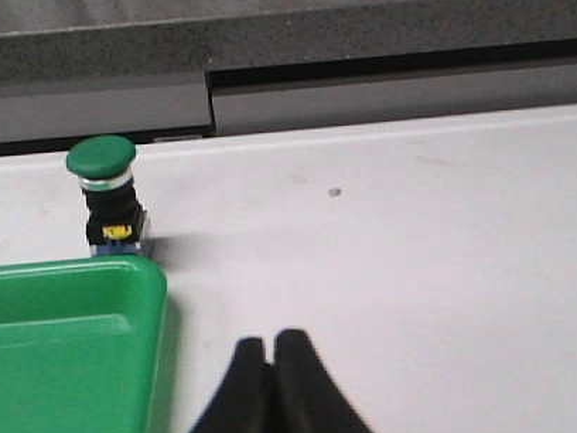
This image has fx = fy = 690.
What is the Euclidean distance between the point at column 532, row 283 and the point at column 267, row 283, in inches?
5.7 in
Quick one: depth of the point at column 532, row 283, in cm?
38.7 cm
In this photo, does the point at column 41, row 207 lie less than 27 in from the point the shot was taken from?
yes
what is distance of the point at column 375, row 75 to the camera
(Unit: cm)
54.6 cm
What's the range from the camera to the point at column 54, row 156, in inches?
21.3 in
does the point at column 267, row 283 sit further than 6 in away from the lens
yes
